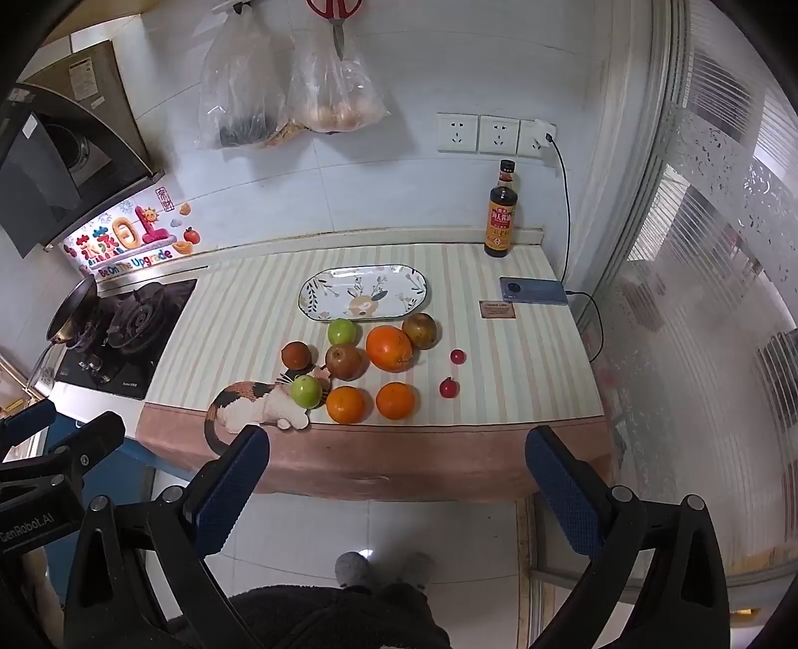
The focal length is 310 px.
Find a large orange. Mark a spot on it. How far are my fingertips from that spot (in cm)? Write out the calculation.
Where the fingertips would meet: pixel (399, 425), depth ≈ 12.9 cm
Large orange: pixel (389, 348), depth ≈ 51.8 cm
Forward = object depth - fingertip depth = 51.8 - 12.9 = 38.9 cm
Right of the fingertips ≈ -1.4 cm
Down from the fingertips ≈ -2.2 cm
Distance = √(forward² + right² + down²) = √(38.9² + (-1.4)² + (-2.2)²) = 39.0 cm
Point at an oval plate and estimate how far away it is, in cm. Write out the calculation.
Pixel: (355, 291)
Opposite edges: (298, 297), (426, 289)
Apparent size = √((426 - 298)² + (297 - 289)²) = 128 px
Actual size ≈ 28.0 cm
Depth = focal length · actual size / apparent size = 310 · 28.0 / 128 = 67.8 cm
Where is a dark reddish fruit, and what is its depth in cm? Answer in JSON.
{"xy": [447, 388], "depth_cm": 51.2}
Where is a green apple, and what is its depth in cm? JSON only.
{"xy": [305, 388], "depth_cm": 49.8}
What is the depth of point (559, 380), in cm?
52.1
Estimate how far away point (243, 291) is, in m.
0.726
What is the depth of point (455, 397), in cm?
52.2
